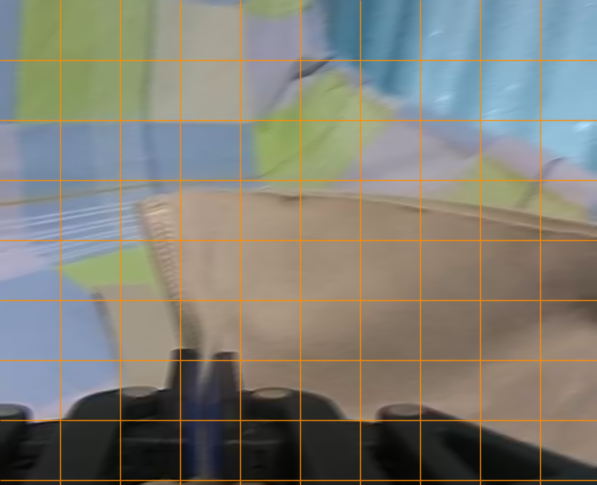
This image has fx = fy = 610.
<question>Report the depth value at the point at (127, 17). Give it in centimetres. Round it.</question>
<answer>58 cm</answer>
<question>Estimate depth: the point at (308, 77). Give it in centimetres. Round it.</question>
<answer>83 cm</answer>
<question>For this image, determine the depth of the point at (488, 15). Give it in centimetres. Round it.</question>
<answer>85 cm</answer>
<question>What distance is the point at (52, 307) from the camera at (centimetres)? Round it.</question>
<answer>45 cm</answer>
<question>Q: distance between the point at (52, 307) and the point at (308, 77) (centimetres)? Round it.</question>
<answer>52 cm</answer>
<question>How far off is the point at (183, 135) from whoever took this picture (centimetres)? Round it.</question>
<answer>69 cm</answer>
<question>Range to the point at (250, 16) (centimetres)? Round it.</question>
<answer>75 cm</answer>
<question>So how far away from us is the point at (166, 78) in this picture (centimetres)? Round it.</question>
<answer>65 cm</answer>
